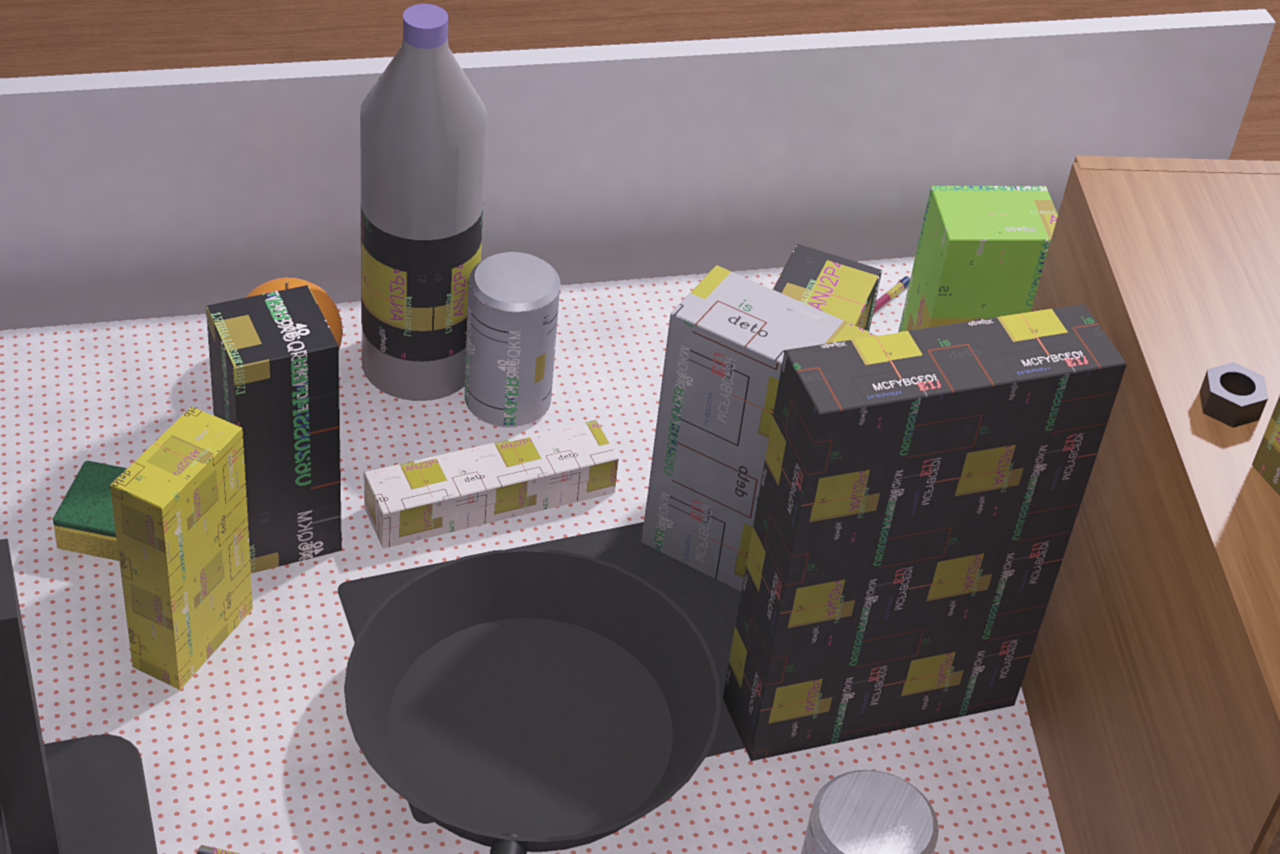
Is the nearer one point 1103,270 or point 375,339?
point 1103,270

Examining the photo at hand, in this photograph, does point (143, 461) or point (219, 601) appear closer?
point (143, 461)

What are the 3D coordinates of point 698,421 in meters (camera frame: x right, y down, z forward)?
(0.039, -0.004, 1.394)

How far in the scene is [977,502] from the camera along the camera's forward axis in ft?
4.100

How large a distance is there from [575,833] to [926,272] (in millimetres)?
529

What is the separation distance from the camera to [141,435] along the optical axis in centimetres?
153.3

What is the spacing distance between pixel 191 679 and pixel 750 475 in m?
0.392

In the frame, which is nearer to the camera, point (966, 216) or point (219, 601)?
point (219, 601)

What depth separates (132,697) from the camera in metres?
1.359

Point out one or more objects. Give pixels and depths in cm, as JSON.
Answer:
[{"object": "box", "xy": [489, 483], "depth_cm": 147.7}]

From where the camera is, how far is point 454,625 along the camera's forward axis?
55.72 inches

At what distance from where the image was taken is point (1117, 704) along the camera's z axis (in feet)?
4.062

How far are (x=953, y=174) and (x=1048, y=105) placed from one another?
0.319ft

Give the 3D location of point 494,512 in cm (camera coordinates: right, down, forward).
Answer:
(-10.4, 6.1, 149.3)

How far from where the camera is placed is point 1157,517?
3.859 feet

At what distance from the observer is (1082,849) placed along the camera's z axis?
1298 mm

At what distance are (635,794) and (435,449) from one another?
0.341 metres

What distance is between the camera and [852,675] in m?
1.332
